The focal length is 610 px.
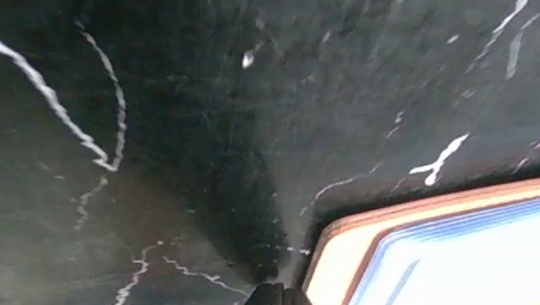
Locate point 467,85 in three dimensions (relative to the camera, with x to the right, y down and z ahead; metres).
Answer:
(0.032, -0.011, 0.099)

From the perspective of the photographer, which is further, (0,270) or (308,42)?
(0,270)

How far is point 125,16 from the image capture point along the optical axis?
2.73 inches

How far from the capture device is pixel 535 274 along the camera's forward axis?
17.6 cm

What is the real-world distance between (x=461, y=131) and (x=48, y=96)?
0.235ft

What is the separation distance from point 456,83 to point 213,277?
0.218ft

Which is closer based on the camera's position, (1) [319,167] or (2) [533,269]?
(1) [319,167]

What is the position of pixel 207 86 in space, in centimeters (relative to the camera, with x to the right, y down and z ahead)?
(-0.8, -0.8, 8.2)

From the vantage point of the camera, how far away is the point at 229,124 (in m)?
0.090

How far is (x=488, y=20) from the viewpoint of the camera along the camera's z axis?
0.088 m

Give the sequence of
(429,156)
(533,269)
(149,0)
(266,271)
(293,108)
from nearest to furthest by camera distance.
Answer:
1. (149,0)
2. (293,108)
3. (429,156)
4. (266,271)
5. (533,269)

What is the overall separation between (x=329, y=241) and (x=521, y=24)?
0.057 meters

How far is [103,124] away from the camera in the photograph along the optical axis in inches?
3.23

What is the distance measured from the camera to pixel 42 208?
94mm

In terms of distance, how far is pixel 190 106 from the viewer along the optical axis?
0.084 m

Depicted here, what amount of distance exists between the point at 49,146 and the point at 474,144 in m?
0.076

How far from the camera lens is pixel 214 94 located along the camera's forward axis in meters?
0.084

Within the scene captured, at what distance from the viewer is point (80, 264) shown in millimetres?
111

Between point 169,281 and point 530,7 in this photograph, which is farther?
point 169,281

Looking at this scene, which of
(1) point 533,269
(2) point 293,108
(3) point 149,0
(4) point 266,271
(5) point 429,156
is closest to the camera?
(3) point 149,0

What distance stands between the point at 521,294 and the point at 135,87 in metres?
0.158

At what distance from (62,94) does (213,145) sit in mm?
25

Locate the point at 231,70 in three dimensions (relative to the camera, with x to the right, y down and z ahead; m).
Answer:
(-0.005, -0.010, 0.081)
